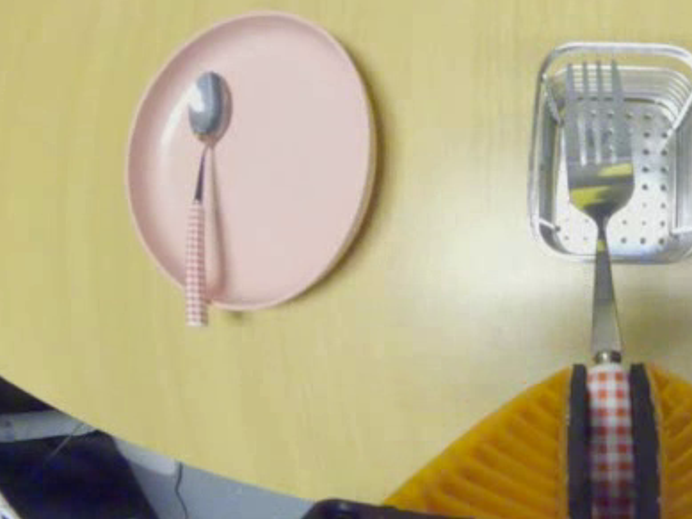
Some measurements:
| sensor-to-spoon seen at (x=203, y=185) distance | 40 centimetres |
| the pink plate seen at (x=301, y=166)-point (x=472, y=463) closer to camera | point (x=472, y=463) |
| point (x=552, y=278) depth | 32 centimetres |
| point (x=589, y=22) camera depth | 30 centimetres |
